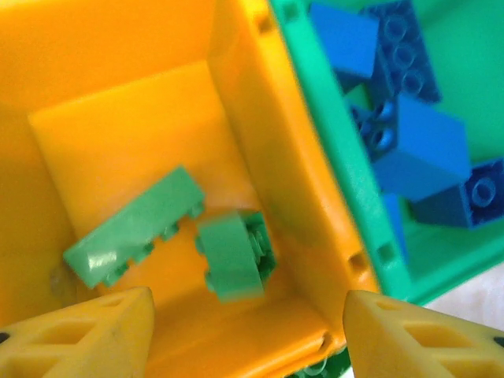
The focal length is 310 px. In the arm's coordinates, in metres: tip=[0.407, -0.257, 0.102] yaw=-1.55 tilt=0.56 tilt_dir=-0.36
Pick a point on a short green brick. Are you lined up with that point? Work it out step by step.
Short green brick: pixel (231, 255)
Where the gripper would land: (227, 276)
Offset right in the picture ≈ 0.002 m
Offset up in the picture ≈ 0.009 m
Picture right, in the arm's axes = (cos(yaw), sin(yaw)) = (cos(-1.55), sin(-1.55)) = (0.021, -1.000)
Picture up, in the arm's axes = (-sin(yaw), cos(yaw)) = (1.000, 0.021)
Move = offset right · picture right + offset up · picture up = 0.002 · (0.021, -1.000) + 0.009 · (1.000, 0.021) = (0.009, -0.002) m
New position = tip + move = (0.407, -0.257) + (0.009, -0.002) = (0.416, -0.259) m
Distance to move = √(0.009² + (-0.002)²) = 0.009 m
Lined up (within 0.02 m)? 0.009 < 0.02, so yes
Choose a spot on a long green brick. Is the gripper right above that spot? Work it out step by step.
Long green brick: pixel (133, 229)
Where the gripper would land: (227, 276)
Offset right in the picture ≈ -0.040 m
Offset up in the picture ≈ 0.020 m
Picture right, in the arm's axes = (cos(yaw), sin(yaw)) = (cos(-1.55), sin(-1.55)) = (0.021, -1.000)
Picture up, in the arm's axes = (-sin(yaw), cos(yaw)) = (1.000, 0.021)
Move = offset right · picture right + offset up · picture up = -0.040 · (0.021, -1.000) + 0.020 · (1.000, 0.021) = (0.019, 0.040) m
New position = tip + move = (0.407, -0.257) + (0.019, 0.040) = (0.426, -0.217) m
Distance to move = √(0.019² + 0.040²) = 0.044 m
Lined up (within 0.02 m)? 0.044 ≥ 0.02, so no
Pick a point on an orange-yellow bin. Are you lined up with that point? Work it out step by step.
Orange-yellow bin: pixel (119, 134)
Where the gripper would land: (227, 276)
Offset right in the picture ≈ -0.052 m
Offset up in the picture ≈ 0.069 m
Picture right, in the arm's axes = (cos(yaw), sin(yaw)) = (cos(-1.55), sin(-1.55)) = (0.021, -1.000)
Picture up, in the arm's axes = (-sin(yaw), cos(yaw)) = (1.000, 0.021)
Move = offset right · picture right + offset up · picture up = -0.052 · (0.021, -1.000) + 0.069 · (1.000, 0.021) = (0.068, 0.053) m
New position = tip + move = (0.407, -0.257) + (0.068, 0.053) = (0.475, -0.204) m
Distance to move = √(0.068² + 0.053²) = 0.086 m
Lined up (within 0.02 m)? 0.086 ≥ 0.02, so no
